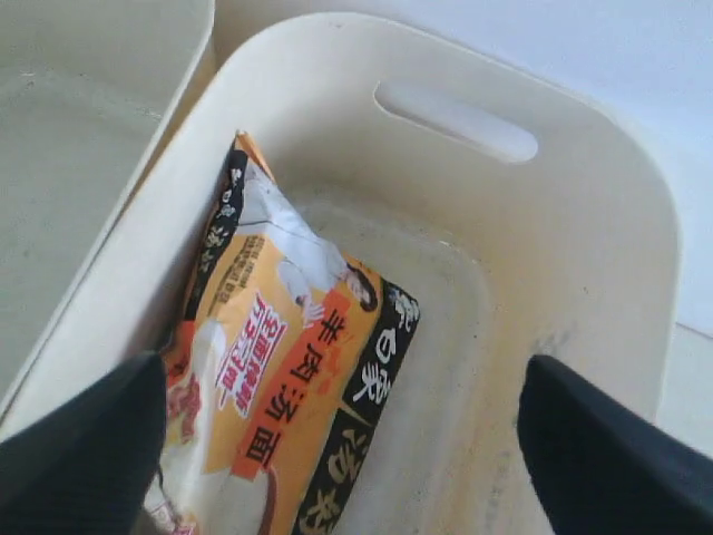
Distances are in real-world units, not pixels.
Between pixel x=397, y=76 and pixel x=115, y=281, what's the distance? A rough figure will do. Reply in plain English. The distance is about 135 mm.
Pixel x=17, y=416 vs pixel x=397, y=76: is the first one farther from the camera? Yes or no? no
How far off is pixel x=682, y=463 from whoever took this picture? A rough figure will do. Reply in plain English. About 78 mm.
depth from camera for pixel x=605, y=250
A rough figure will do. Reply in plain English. It's 220 mm away.
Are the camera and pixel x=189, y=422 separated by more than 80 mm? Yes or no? yes
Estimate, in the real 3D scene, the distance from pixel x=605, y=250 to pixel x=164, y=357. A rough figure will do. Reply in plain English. Just about 176 mm.
